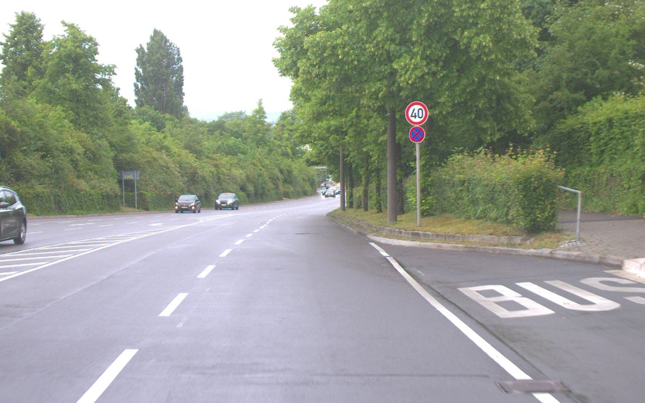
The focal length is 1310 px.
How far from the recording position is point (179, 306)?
15.9 meters

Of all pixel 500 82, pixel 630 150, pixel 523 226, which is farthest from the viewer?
pixel 500 82

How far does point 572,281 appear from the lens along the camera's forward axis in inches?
722

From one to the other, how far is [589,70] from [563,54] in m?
2.98

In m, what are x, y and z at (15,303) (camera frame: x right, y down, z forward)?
(-3.77, 1.25, 16.04)

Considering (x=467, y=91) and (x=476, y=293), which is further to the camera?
(x=467, y=91)

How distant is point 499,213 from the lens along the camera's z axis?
2864 cm

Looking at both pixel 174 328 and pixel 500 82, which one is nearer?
pixel 174 328

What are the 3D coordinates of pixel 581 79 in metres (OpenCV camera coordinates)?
(7.52, -3.53, 38.10)

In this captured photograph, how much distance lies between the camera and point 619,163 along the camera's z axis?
104 feet

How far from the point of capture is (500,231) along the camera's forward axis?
27.6 metres

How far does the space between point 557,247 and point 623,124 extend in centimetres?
944

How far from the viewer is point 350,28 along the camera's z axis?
120ft

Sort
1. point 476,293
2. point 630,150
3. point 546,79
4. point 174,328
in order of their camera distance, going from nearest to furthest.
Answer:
point 174,328
point 476,293
point 630,150
point 546,79

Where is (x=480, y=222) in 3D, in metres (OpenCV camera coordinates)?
(3.76, 0.50, 31.09)

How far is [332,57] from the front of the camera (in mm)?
34746

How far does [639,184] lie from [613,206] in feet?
4.34

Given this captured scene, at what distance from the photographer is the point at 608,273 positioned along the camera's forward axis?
1925 cm

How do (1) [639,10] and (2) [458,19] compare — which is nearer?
(2) [458,19]

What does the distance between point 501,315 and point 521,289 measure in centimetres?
299

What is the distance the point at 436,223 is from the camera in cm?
3437

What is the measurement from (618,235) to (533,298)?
27.9 ft

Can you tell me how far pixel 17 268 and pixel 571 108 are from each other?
19.6m
